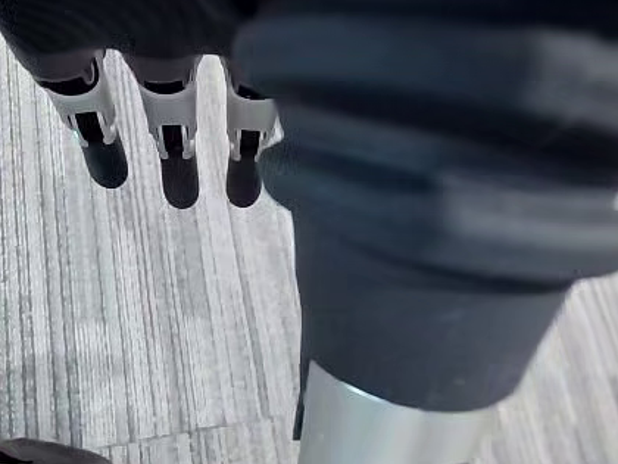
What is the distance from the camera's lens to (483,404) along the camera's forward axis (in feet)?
0.210

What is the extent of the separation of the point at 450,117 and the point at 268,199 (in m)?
0.511

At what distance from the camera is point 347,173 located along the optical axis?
0.172 ft

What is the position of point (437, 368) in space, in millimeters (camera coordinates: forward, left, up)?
(57, -16, -17)

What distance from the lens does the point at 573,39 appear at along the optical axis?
0.149 ft

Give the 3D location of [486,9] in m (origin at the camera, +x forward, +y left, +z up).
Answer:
(0.045, -0.017, 0.021)

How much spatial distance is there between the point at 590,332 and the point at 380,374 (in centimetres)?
93.5

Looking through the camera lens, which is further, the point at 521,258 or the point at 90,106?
the point at 90,106

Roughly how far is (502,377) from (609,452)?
0.913m

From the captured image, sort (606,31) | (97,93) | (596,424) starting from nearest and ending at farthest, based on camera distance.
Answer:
(606,31) → (97,93) → (596,424)

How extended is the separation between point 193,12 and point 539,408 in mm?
784

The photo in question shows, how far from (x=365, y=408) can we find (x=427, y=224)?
0.030 meters

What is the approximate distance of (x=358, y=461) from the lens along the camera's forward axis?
0.066 metres

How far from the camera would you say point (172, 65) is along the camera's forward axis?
10.0cm

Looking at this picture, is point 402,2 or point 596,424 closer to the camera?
point 402,2

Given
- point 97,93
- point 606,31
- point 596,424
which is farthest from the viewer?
point 596,424

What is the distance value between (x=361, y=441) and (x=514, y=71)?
0.051 metres

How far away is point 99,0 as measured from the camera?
2.82 inches

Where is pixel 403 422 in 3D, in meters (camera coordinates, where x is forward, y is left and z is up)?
(0.061, -0.013, -0.026)

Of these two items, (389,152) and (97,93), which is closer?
(389,152)

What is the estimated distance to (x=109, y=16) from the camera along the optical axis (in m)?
0.075

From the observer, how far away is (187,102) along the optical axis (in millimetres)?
140

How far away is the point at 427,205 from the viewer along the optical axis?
4.8 centimetres
